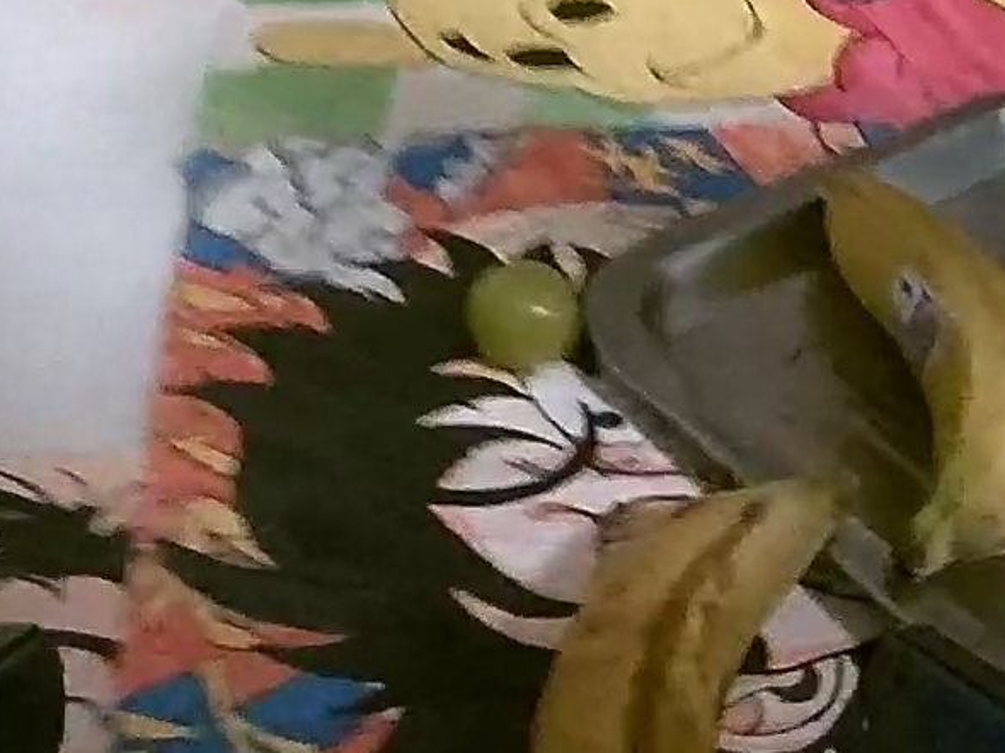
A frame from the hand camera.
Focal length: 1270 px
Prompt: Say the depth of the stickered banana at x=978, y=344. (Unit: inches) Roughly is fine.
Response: ~10in.

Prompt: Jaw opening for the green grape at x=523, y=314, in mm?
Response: ~27mm.

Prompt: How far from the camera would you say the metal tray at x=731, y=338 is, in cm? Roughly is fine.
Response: ~31cm.

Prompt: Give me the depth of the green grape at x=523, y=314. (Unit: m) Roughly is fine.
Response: ~0.29m.

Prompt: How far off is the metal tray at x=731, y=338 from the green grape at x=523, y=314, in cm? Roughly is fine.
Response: ~5cm.

